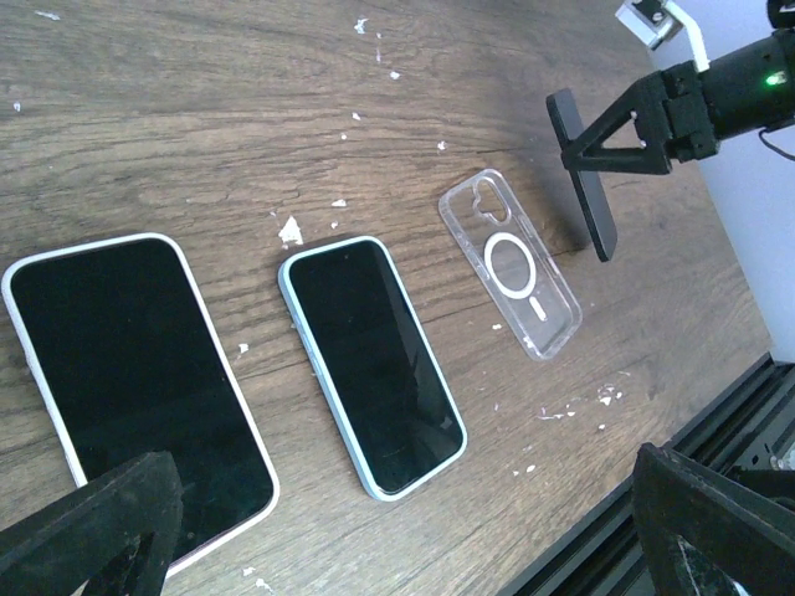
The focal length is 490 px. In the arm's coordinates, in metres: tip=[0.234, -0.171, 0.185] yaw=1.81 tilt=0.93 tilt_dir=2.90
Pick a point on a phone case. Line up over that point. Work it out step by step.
Phone case: pixel (509, 257)
Where the gripper would land: (218, 482)
Error right in the picture ≈ 0.212 m
Error up in the picture ≈ 0.172 m
Picture right, in the arm's axes = (cos(yaw), sin(yaw)) = (cos(1.81), sin(1.81)) = (-0.237, 0.972)
Picture up, in the arm's axes = (-sin(yaw), cos(yaw)) = (-0.972, -0.237)
Move = error right · picture right + error up · picture up = 0.212 · (-0.237, 0.972) + 0.172 · (-0.972, -0.237) = (-0.217, 0.165) m
Target = tip + move = (0.234, -0.171) + (-0.217, 0.165) = (0.017, -0.006) m
Distance to move = √((-0.217)² + 0.165²) = 0.273 m
Lined up to begin with (within 0.02 m)? 0.273 ≥ 0.02, so no
